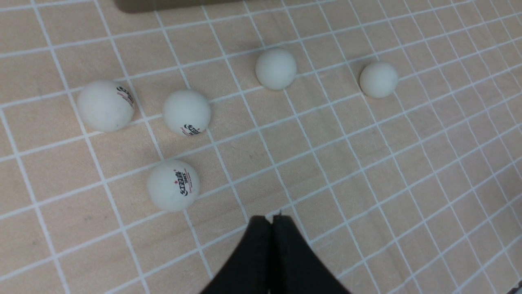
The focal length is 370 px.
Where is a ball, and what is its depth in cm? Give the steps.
Position in the image: (276, 65)
Opposite edges: (276, 47), (276, 90)
Apparent size = 90 - 47 = 43 px
Actual size ~ 4.0 cm
Distance from the camera = focal length * actual size / apparent size = 370 * 4.0 / 43 = 34.4 cm
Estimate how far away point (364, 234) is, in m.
0.38
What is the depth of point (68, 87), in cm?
30.1
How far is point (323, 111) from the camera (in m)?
0.40
